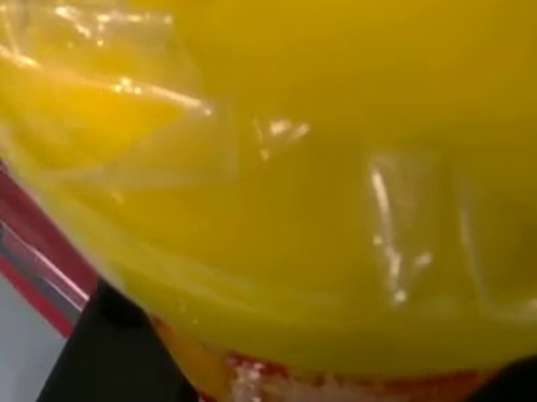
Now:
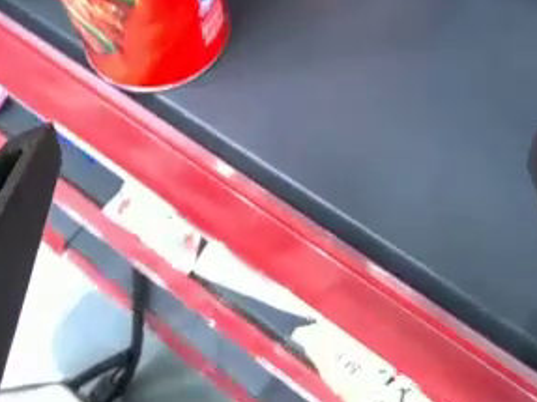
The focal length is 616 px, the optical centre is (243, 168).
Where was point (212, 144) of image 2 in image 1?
hidden
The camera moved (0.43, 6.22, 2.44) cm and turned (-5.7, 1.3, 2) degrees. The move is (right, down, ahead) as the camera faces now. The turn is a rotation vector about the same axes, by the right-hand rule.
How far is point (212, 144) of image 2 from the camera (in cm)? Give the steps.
In image 1: hidden, so can't triangulate
Depth ≈ 24.6 cm
